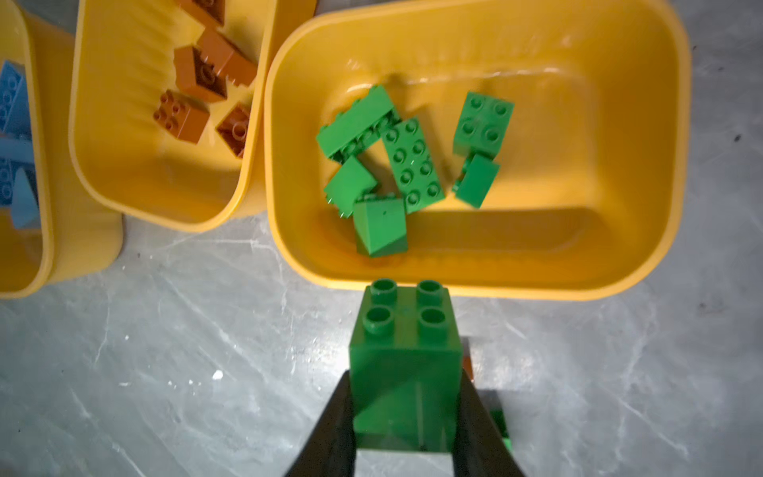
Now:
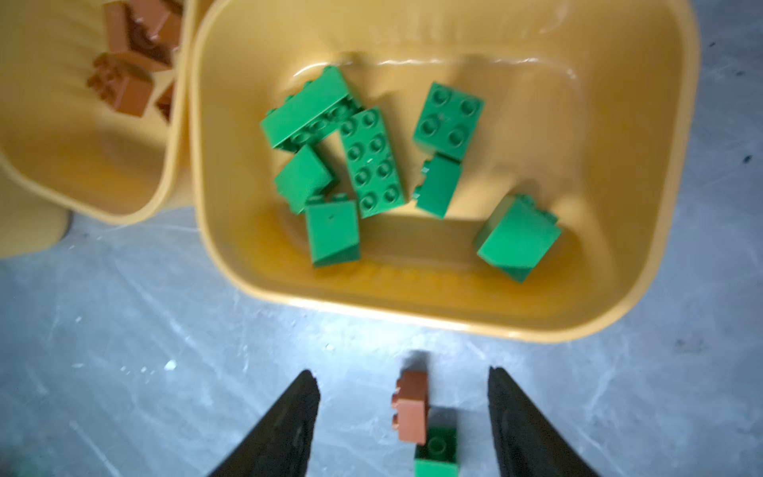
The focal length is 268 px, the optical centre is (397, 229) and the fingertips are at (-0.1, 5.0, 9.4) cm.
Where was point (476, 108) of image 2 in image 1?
[508, 109]
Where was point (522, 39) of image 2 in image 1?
[535, 54]
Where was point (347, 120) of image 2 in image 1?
[390, 130]
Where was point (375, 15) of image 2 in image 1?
[417, 41]
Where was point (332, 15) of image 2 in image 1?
[382, 43]
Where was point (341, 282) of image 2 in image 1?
[393, 270]
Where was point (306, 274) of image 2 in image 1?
[361, 266]
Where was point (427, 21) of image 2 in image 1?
[457, 43]
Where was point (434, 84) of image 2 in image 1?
[469, 93]
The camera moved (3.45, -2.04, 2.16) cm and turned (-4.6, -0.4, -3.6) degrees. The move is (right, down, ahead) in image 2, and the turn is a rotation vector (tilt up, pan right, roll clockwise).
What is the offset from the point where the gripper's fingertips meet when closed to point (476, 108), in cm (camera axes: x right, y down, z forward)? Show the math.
Same point in image 1: (508, 109)
Lens distortion: small
With the camera's turn undone = (508, 109) rotated by (4.6, 0.4, 3.6) degrees = (523, 89)
Disparity in x = 523 − 476 = 47 px
Pixels from centre = 523 − 397 = 126 px
Depth = (focal length × move right − pixels from centre × move ahead) ÷ disparity = (268 × 3.45 − 126 × 2.16) ÷ 47 = (924.6 − 272.16) ÷ 47 = 652.44 ÷ 47 = 13.9 cm
Right of the camera ≈ 4.1 cm
Down from the camera ≈ -5.9 cm
From the fingertips = (right, down, depth) − fingertips = (4.1, -5.9, 13.9) − (-0.1, 5.0, 9.4) = (4.2, -10.9, 4.5) cm
Between the fingers? no
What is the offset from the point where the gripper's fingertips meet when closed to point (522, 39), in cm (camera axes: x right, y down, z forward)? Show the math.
Same point in image 1: (535, 54)
Lens distortion: small
With the camera's turn undone = (535, 54) rotated by (4.6, 0.4, 3.6) degrees = (558, 31)
Disparity in x = 558 − 522 = 36 px
Pixels from centre = 558 − 397 = 161 px
Depth = (focal length × move right − pixels from centre × move ahead) ÷ disparity = (268 × 3.45 − 161 × 2.16) ÷ 36 = (924.6 − 347.76) ÷ 36 = 576.84 ÷ 36 = 16.0 cm
Right of the camera ≈ 7.4 cm
Down from the camera ≈ -10.7 cm
From the fingertips = (right, down, depth) − fingertips = (7.4, -10.7, 16.0) − (-0.1, 5.0, 9.4) = (7.5, -15.7, 6.6) cm
Between the fingers? no
